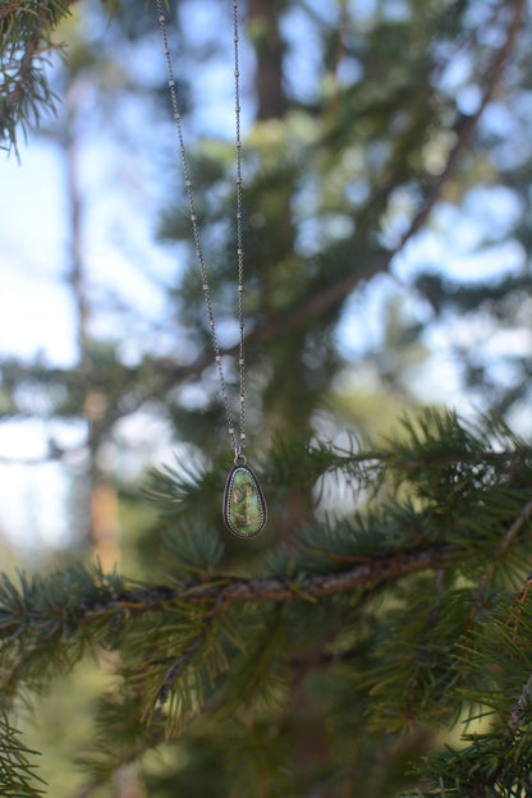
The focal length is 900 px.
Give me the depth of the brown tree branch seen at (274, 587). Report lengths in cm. 32.3 cm.
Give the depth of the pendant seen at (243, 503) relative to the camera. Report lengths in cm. 32.8 cm.
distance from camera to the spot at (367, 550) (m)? 0.332 m.
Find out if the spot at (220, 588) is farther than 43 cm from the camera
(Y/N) N.
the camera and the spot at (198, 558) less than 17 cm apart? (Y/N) N.
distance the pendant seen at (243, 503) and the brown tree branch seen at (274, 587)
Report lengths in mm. 32 mm.
